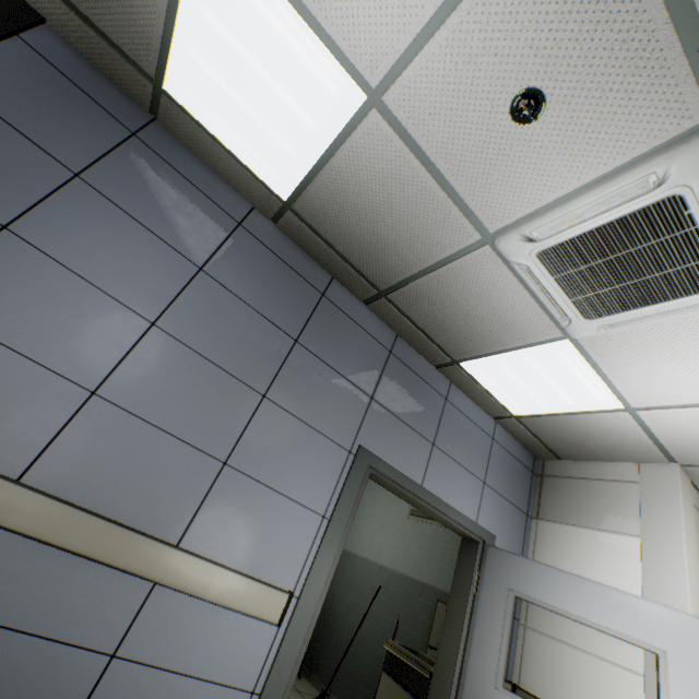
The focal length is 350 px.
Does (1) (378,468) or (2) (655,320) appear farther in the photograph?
(1) (378,468)

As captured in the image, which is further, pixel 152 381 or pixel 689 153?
pixel 152 381

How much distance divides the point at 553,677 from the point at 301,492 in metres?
2.83

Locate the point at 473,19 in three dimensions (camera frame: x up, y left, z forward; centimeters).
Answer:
(130, -49, 138)

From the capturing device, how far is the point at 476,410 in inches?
147

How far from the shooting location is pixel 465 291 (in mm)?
2521

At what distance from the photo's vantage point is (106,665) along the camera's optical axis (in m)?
1.66

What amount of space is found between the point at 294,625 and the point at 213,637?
1.59 ft

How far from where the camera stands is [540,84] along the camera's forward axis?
1457mm

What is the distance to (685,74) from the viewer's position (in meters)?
1.28

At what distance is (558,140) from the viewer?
1.59 metres

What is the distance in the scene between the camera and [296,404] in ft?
8.28

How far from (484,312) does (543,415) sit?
152 centimetres

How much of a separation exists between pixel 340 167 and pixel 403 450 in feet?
7.32

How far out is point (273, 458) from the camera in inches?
92.3

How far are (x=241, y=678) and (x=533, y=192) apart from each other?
309cm

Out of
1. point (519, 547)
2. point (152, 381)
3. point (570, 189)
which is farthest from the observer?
point (519, 547)

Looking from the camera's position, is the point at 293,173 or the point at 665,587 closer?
the point at 293,173

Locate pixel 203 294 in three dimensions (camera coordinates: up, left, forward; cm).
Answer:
(36, 96, 230)

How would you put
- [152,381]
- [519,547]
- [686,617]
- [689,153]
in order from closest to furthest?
[689,153]
[152,381]
[686,617]
[519,547]

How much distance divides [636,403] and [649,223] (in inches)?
68.4

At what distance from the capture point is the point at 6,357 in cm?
169

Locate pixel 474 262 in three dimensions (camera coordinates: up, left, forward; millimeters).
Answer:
(570, -821, 2295)
